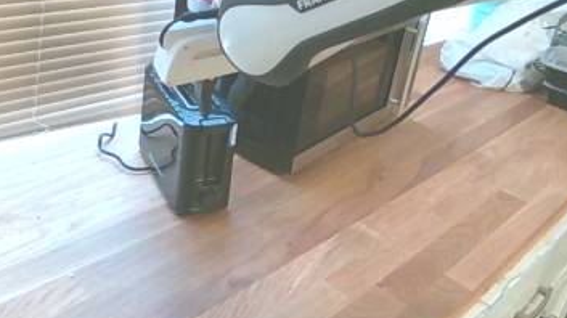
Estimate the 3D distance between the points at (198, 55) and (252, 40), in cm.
18.7
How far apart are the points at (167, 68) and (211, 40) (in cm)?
5.6
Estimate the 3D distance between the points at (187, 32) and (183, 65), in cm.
4.1
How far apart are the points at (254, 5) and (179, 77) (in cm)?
22.0
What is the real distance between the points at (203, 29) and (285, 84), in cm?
17.0
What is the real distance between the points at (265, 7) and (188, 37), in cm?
18.0
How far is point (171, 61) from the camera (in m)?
0.695
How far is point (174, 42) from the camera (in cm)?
68.5
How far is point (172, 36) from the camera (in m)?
0.684
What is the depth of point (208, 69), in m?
0.737
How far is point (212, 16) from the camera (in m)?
0.689
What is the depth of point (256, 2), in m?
0.528
